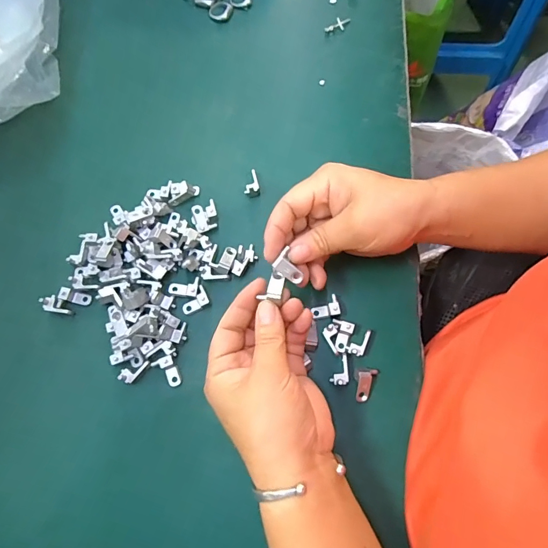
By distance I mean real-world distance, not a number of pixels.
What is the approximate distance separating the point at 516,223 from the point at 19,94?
41.3 centimetres

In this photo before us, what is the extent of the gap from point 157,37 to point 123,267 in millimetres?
246

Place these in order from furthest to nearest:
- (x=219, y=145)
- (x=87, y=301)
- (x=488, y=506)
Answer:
(x=219, y=145) → (x=87, y=301) → (x=488, y=506)

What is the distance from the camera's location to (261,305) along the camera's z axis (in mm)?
263

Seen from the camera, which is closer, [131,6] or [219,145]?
[219,145]

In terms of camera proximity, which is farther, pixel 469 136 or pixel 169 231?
pixel 469 136

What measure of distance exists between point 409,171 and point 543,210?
0.365 feet

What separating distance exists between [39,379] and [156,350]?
100 mm

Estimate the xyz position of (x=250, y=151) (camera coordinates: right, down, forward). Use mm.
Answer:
(-21, -112, 355)

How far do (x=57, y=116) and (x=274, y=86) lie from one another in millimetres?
208

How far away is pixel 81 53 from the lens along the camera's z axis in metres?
0.389

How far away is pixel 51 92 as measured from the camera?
0.355m

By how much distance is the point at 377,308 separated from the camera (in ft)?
1.036

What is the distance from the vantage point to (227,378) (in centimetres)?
24.9

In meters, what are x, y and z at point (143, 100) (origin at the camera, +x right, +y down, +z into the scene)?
(-0.126, -0.167, 0.376)

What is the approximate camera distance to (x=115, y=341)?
1.018 ft

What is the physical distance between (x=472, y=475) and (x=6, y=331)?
34.9 cm

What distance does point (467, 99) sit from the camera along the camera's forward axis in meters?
1.112

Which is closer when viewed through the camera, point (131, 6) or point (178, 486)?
point (178, 486)

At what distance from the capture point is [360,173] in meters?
0.271

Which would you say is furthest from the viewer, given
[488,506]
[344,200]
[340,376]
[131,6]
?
[131,6]

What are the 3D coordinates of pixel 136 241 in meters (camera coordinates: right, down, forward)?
(-0.115, -0.027, 0.330)

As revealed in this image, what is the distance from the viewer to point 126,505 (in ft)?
0.959
